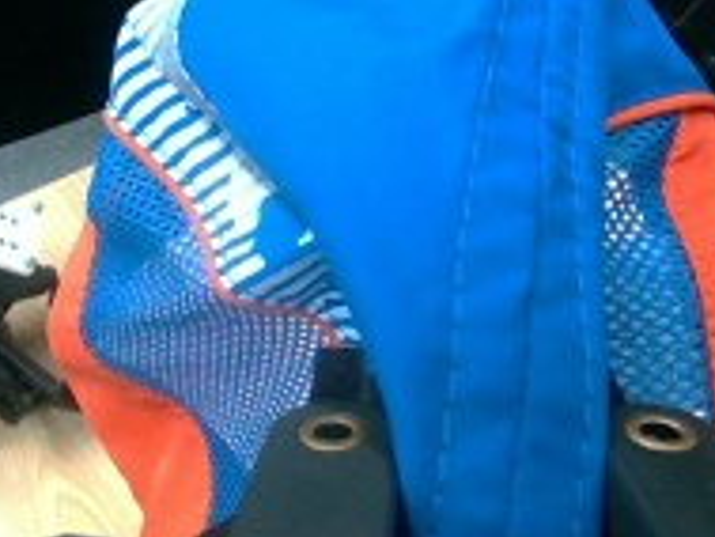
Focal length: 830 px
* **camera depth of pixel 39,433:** 51.1 cm
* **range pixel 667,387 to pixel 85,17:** 170.9 cm
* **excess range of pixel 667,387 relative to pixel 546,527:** 2.6 cm
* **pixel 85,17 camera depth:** 162.2 cm
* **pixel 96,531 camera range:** 46.3 cm
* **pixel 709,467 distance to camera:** 6.9 cm
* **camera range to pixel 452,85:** 8.9 cm
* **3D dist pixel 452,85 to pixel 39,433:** 48.6 cm
